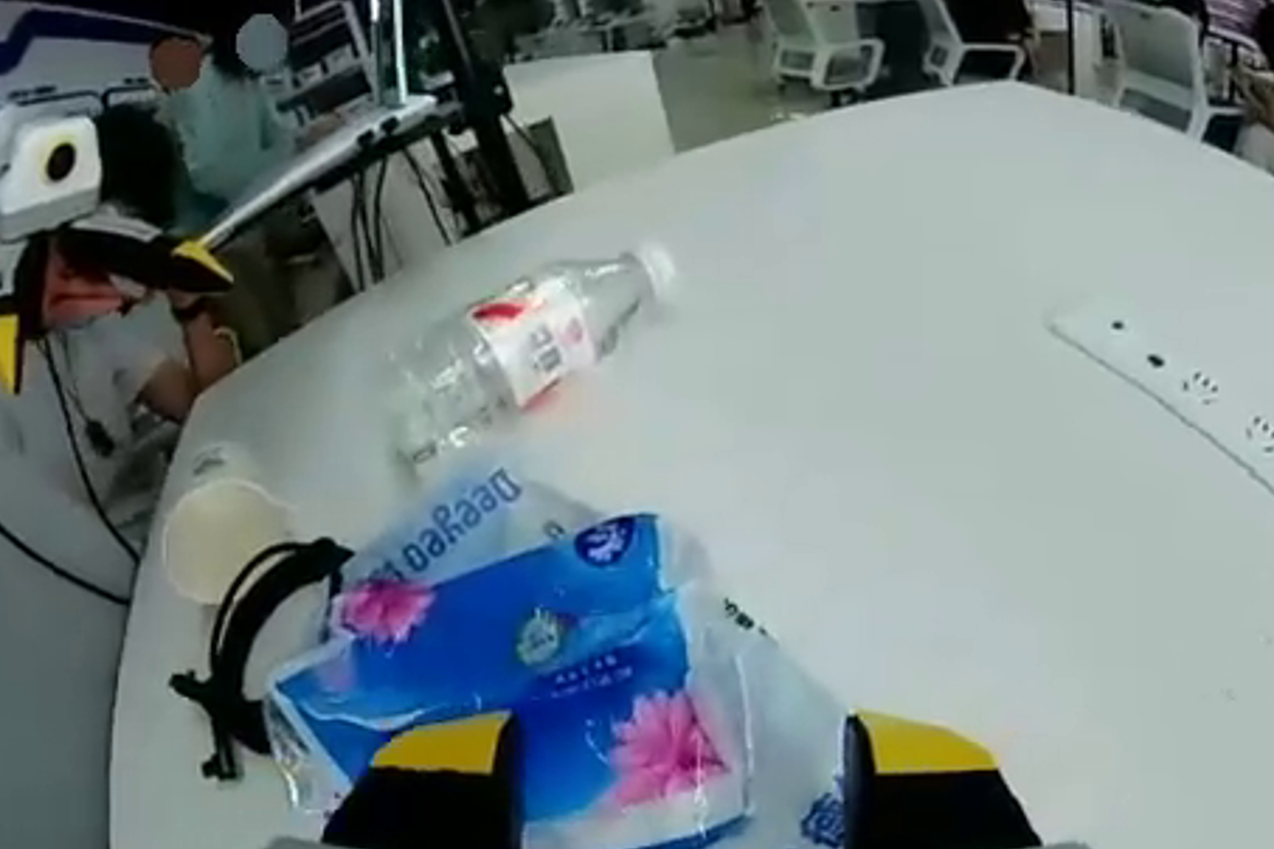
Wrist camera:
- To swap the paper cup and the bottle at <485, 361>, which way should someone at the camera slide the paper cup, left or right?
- right
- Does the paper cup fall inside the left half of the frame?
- yes
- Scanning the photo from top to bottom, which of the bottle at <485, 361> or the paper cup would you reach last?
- the paper cup
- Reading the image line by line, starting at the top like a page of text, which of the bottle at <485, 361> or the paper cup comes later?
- the paper cup
